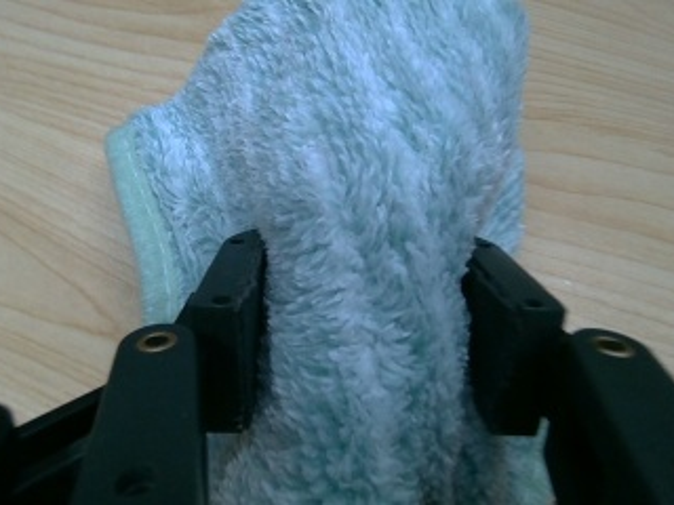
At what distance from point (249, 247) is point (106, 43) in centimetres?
12.7

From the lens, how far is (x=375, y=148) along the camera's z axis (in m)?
0.091

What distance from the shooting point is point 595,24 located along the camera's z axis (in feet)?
0.665

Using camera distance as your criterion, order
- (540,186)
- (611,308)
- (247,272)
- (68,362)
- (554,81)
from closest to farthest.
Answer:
(247,272)
(68,362)
(611,308)
(540,186)
(554,81)

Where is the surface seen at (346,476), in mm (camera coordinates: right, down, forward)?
(2, 40, 82)

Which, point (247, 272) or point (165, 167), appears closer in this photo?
point (247, 272)

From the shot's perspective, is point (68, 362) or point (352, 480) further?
point (68, 362)

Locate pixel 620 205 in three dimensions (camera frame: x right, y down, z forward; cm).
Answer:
(9.2, -1.5, 15.2)

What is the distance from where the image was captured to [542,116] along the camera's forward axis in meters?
0.169

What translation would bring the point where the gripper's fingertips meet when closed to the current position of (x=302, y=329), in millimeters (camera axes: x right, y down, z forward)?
(-11, 8, -25)

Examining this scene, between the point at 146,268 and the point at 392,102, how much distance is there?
6.4cm

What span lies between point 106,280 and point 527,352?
103mm

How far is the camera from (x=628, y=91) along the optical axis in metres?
0.182

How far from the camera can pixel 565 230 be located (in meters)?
0.145

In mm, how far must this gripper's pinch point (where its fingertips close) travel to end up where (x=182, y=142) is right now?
59

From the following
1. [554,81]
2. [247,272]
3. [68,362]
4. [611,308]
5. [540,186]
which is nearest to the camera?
[247,272]

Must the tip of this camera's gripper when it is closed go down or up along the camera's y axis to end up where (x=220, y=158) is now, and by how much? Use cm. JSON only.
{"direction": "up", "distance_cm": 3.0}

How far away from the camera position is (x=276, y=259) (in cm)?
9.3

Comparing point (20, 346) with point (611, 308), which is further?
point (611, 308)

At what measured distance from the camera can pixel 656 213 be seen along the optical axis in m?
0.152

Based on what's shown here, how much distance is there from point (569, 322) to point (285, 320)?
8.5 cm

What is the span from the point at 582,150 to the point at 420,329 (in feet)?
0.376

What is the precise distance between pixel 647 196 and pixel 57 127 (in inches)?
7.68

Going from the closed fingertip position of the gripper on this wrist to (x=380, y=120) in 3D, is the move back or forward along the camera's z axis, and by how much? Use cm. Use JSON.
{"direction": "back", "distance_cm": 2.0}

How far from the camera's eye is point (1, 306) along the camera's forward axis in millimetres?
113

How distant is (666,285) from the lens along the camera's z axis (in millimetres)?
139

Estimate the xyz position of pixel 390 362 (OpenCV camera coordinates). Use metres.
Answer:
(0.010, 0.021, 0.086)
